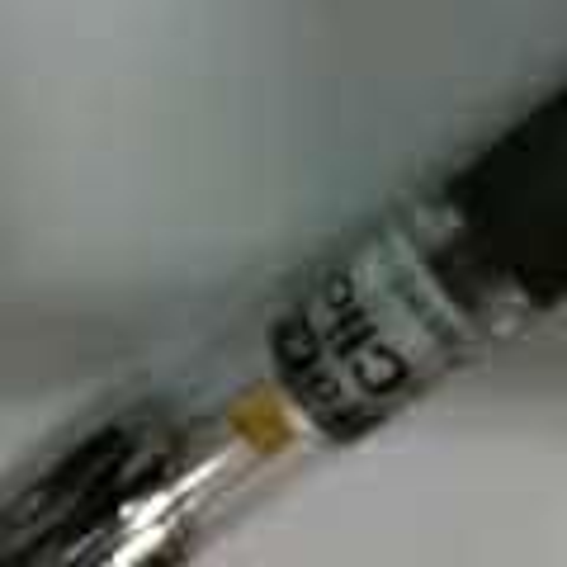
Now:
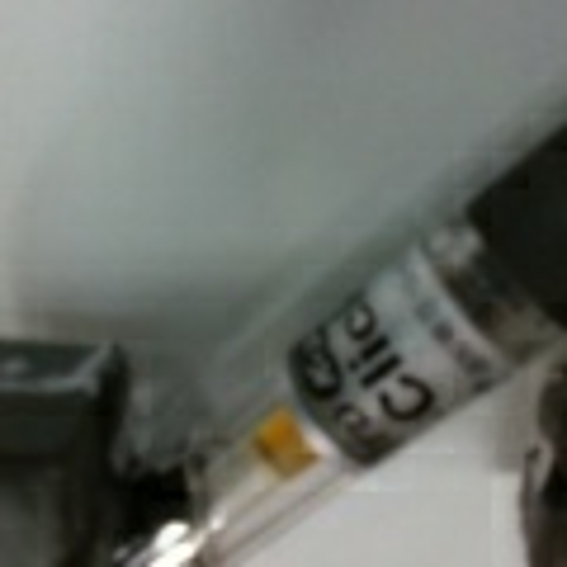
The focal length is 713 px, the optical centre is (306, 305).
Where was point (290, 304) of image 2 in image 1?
[273, 283]
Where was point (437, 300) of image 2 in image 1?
[414, 272]
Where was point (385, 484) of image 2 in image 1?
[367, 463]
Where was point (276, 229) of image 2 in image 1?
[258, 207]
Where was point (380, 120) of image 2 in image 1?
[360, 98]
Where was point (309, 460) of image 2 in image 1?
[290, 436]
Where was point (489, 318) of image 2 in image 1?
[465, 293]
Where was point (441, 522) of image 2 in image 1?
[424, 501]
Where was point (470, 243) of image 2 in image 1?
[449, 219]
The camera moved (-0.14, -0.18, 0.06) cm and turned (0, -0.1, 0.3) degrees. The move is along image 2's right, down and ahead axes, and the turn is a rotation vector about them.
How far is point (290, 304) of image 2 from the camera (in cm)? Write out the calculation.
Match in image 1: (273, 283)
Lens distortion: small
Corrected for the turn = (273, 283) rotated by (0, 0.1, -0.3) degrees = (274, 283)
Parallax in y = 283 - 304 = -21 px
Pixels from centre = 283 - 305 = -22 px
Depth = (focal length · move down - pixels from centre · move ahead) / parallax = (713 · (-0.18) - (-22) · 0.06) / (-21) = (-128.34 - (-1.32)) / (-21) = -127.02 / (-21) = 6.0 cm
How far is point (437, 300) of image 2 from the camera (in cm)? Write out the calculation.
Match in image 1: (414, 272)
Lens distortion: small
Corrected for the turn = (414, 272) rotated by (0, 0.1, -0.3) degrees = (415, 271)
Parallax in y = 271 - 300 = -29 px
Pixels from centre = 271 - 305 = -34 px
Depth = (focal length · move down - pixels from centre · move ahead) / parallax = (713 · (-0.18) - (-34) · 0.06) / (-29) = (-128.34 - (-2.04)) / (-29) = -126.3 / (-29) = 4.4 cm
